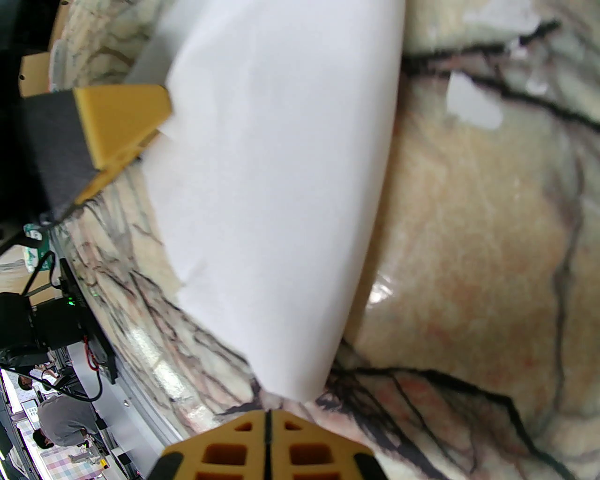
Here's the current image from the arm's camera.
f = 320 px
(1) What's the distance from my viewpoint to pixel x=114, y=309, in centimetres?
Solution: Approx. 24.6 cm
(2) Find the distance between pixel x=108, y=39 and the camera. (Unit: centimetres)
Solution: Approx. 17.7 cm
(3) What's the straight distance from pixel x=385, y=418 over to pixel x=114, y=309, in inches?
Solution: Approx. 9.3 in
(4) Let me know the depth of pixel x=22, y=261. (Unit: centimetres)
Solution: Approx. 50.9 cm
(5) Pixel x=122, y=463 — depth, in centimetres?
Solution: Approx. 53.7 cm
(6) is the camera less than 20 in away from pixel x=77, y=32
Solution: Yes
